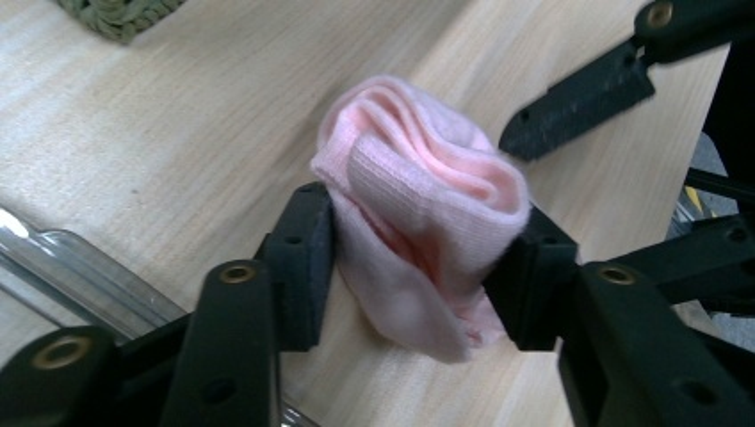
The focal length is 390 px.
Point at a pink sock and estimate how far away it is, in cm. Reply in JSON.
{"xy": [428, 191], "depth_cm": 7.5}
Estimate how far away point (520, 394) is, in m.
0.12
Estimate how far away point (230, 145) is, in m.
0.10
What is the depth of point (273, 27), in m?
0.12
